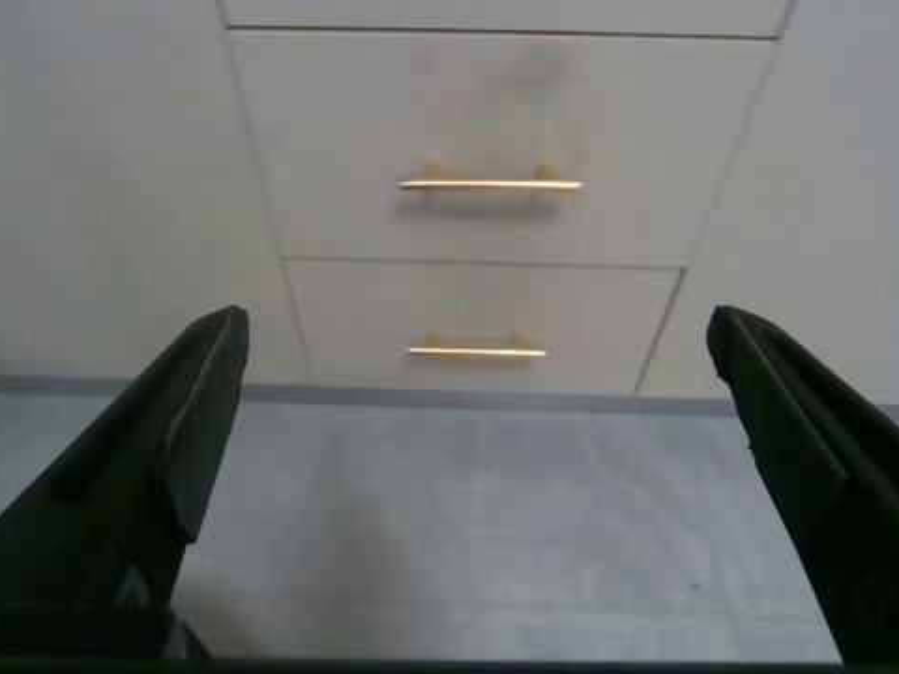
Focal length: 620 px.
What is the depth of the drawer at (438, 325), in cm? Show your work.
True size ≈ 40.9 cm
Edge pixels: (302, 322), (656, 332)
Apparent size = √((656 − 302)² + (332 − 322)²) = 354 px
Distance = focal length × true size / apparent size = 620 × 40.9 / 354 = 71.6 cm
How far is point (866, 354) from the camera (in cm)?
72.9
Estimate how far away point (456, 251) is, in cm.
62.0
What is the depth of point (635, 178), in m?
0.548
